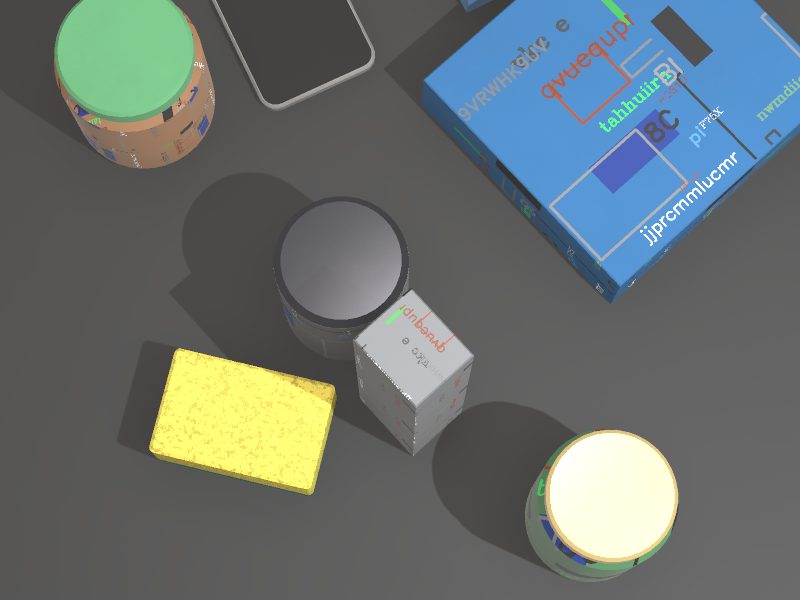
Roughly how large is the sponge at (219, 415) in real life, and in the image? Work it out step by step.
Actual size ≈ 9.7 cm
Edge pixels: (161, 402), (326, 441)
Apparent size = √((326 − 161)² + (441 − 402)²) = 170 px
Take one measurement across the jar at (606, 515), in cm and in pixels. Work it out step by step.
Actual size ≈ 7.5 cm
Edge pixels: (565, 443), (635, 565)
Apparent size = √((635 − 565)² + (565 − 443)²) = 141 px
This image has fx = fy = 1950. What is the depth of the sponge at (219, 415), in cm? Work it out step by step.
Distance from the camera = focal length × actual size / apparent size = 1950 × 9.7 / 170 = 111.3 cm
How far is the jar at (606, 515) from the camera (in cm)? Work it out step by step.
Distance from the camera = focal length × actual size / apparent size = 1950 × 7.5 / 141 = 103.7 cm
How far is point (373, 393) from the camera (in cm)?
107.1
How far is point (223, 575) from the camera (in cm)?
113.4
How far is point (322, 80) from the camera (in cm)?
118.7
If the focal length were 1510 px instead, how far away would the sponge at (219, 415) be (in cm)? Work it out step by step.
Distance from the camera = focal length × actual size / apparent size = 1510 × 9.7 / 170 = 86.2 cm
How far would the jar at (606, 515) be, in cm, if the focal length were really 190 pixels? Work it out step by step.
Distance from the camera = focal length × actual size / apparent size = 190 × 7.5 / 141 = 10.1 cm
